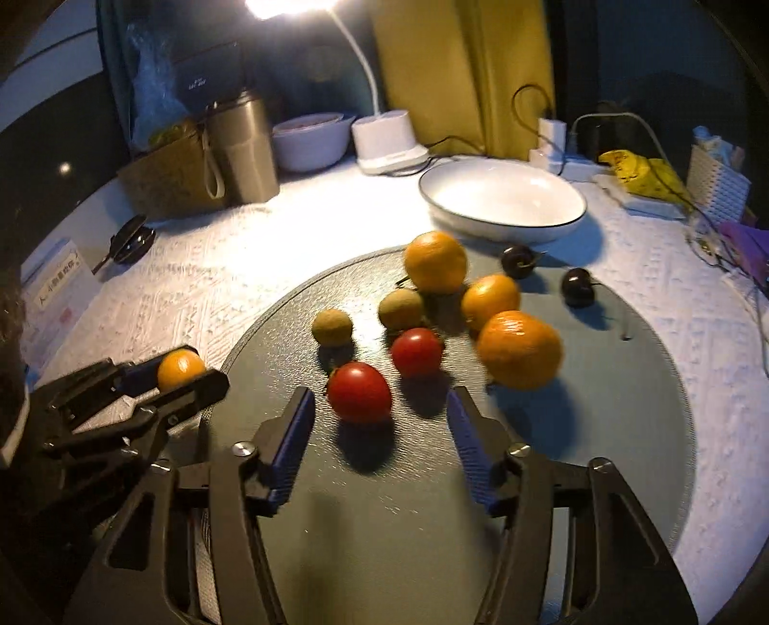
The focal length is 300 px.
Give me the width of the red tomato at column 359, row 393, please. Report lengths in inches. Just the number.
1.2
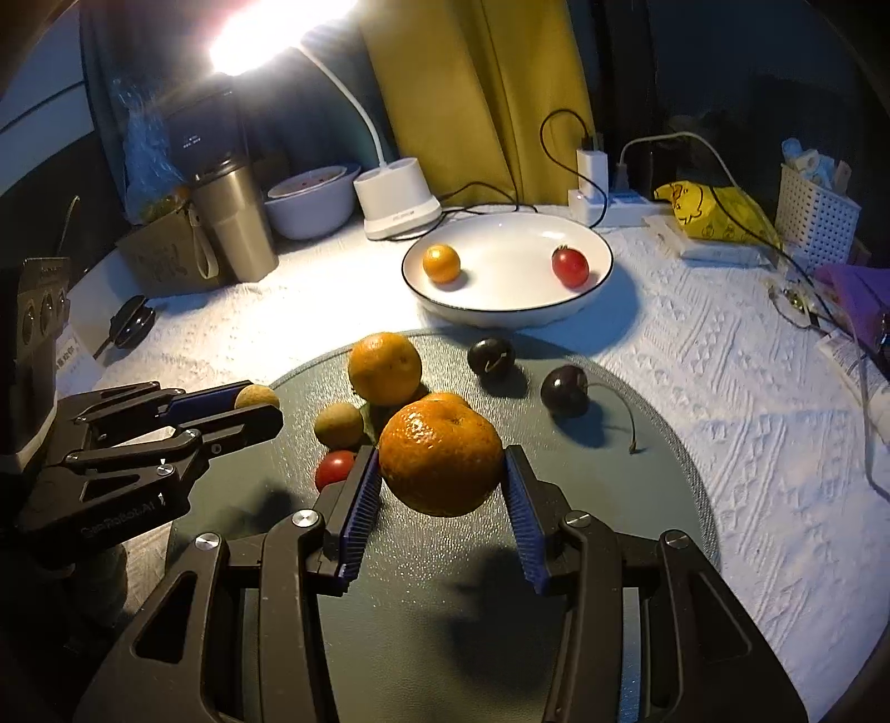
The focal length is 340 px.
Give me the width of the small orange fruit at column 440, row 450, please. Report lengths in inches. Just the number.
1.6
